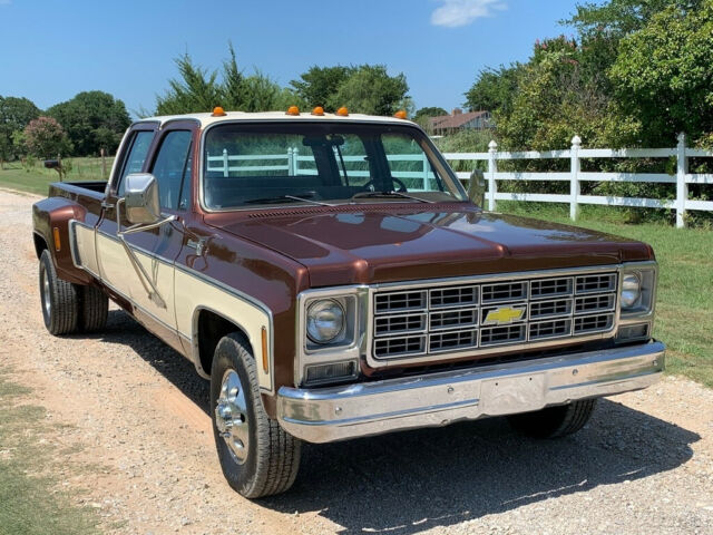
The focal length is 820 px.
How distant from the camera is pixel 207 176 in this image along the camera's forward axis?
4.77m

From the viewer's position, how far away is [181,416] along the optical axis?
5.36 m

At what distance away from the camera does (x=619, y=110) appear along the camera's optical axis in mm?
14961

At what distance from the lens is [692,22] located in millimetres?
13500

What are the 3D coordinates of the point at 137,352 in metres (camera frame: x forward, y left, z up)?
(7.02, 1.88, -0.73)

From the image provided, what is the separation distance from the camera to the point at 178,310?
463 cm

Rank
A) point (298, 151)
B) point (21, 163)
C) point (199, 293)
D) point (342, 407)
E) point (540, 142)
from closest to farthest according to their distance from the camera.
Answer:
1. point (342, 407)
2. point (199, 293)
3. point (298, 151)
4. point (540, 142)
5. point (21, 163)

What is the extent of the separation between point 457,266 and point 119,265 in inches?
118

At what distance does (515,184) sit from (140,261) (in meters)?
13.9

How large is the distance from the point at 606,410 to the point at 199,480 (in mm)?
2750

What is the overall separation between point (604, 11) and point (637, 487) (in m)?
20.2

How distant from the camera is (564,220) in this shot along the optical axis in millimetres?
15602

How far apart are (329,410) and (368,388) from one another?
193 millimetres

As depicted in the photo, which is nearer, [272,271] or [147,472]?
[272,271]

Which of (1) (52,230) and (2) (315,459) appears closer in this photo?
(2) (315,459)

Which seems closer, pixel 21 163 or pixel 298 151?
pixel 298 151

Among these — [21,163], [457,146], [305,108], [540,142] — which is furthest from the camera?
[21,163]

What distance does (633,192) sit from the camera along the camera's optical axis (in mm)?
15320

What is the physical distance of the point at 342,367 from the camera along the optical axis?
3525 millimetres

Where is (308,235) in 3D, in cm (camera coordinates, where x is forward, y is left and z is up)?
(405, 24, 16)

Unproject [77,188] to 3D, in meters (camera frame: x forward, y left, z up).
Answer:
(7.15, 2.44, 0.69)

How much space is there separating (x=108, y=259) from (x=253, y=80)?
2091 cm

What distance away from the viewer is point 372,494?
4.17m
